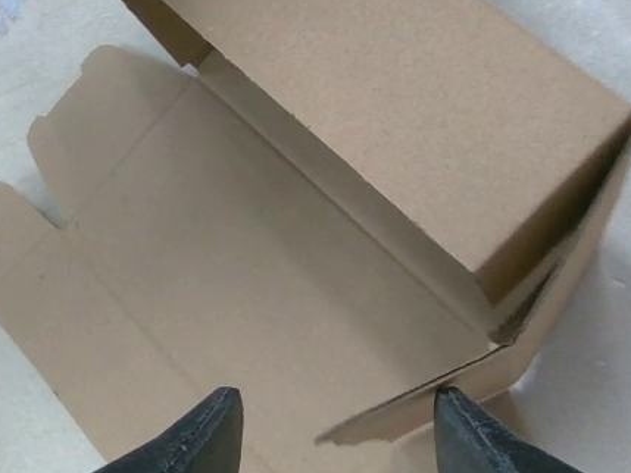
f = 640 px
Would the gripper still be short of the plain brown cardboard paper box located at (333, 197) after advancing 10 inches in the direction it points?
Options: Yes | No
No
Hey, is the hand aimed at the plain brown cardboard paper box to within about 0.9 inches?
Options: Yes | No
No
